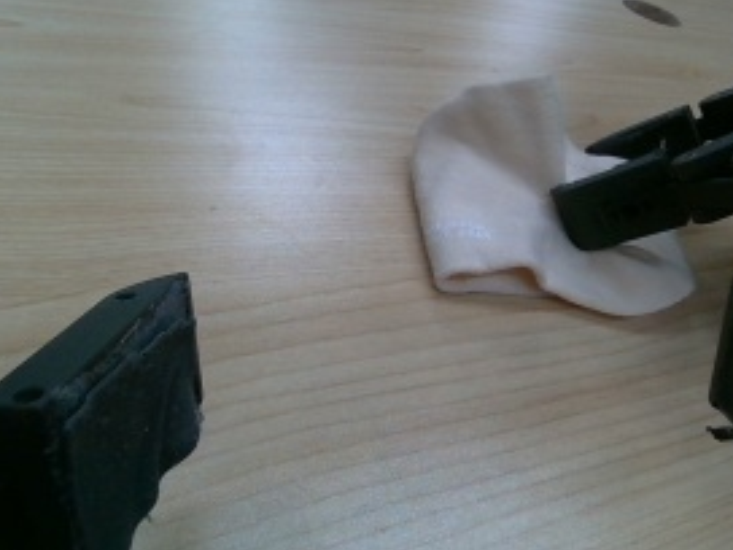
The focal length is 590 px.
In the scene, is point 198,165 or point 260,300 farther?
point 198,165

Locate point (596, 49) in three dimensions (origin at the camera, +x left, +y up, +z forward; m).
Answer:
(-0.144, 0.141, 0.362)

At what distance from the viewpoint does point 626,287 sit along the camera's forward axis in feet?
0.618

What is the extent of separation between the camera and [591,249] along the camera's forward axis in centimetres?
19.1

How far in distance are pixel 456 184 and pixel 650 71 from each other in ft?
0.784

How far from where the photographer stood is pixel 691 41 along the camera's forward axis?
42.0 centimetres

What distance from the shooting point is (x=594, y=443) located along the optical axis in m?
0.147

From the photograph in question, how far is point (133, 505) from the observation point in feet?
0.247

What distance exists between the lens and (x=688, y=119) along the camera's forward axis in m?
0.205

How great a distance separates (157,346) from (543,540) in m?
0.095

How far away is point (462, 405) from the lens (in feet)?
0.485

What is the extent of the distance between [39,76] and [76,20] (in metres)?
0.049

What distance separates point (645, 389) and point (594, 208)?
5.9 cm

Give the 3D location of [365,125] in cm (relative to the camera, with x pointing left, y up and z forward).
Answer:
(0.0, 6.0, 23.6)

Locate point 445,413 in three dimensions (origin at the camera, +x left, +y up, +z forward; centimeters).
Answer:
(-2.0, -3.5, 14.5)

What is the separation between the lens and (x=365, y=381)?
0.147 metres

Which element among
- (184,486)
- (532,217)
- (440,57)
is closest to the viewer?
(184,486)

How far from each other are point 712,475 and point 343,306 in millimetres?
108

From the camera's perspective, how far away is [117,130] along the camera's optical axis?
0.653 ft

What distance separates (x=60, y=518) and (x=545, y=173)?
0.172 meters

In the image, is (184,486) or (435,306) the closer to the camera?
(184,486)

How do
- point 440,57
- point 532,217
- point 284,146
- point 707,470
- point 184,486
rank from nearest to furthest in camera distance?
point 184,486
point 707,470
point 532,217
point 284,146
point 440,57
